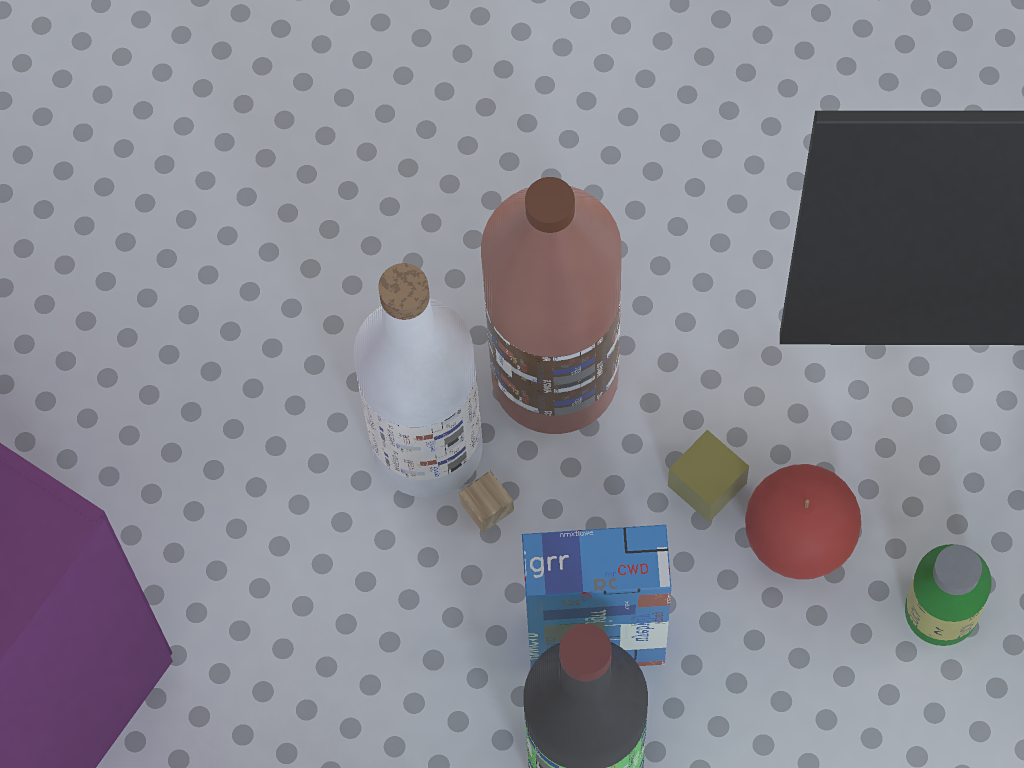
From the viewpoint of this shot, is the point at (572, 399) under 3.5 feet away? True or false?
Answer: false
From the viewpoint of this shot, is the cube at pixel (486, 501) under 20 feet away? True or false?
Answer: true
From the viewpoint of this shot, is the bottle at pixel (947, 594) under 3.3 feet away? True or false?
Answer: false
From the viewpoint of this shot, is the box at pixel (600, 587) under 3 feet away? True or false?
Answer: false
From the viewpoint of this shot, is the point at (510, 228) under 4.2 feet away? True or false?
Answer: false
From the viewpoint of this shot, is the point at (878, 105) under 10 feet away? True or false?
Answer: true
